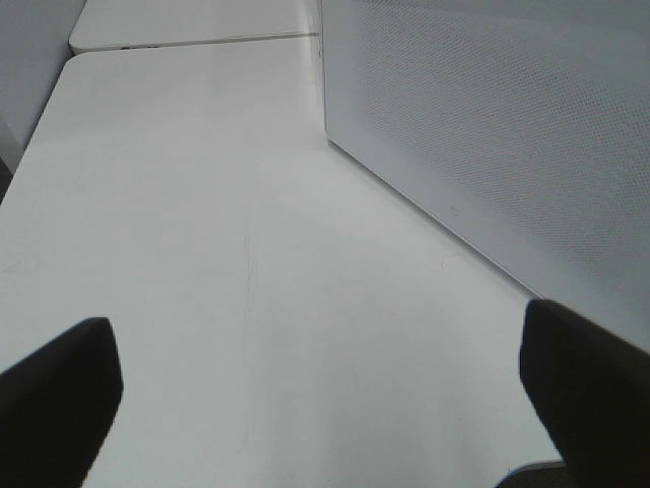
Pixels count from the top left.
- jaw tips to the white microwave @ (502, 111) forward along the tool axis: 241mm
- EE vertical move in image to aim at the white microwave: up
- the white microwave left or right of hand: right
